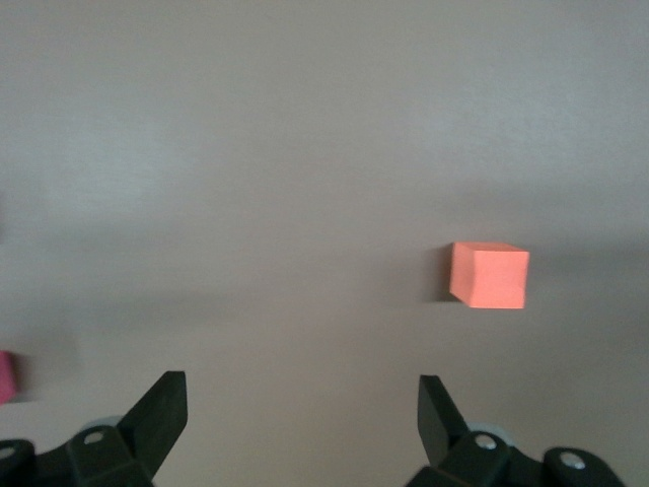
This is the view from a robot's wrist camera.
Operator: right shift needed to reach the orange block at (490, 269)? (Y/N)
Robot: Y
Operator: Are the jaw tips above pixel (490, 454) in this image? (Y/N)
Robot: Y
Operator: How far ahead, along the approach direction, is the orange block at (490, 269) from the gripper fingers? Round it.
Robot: 0.24m
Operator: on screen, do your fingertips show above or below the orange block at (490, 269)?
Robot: below
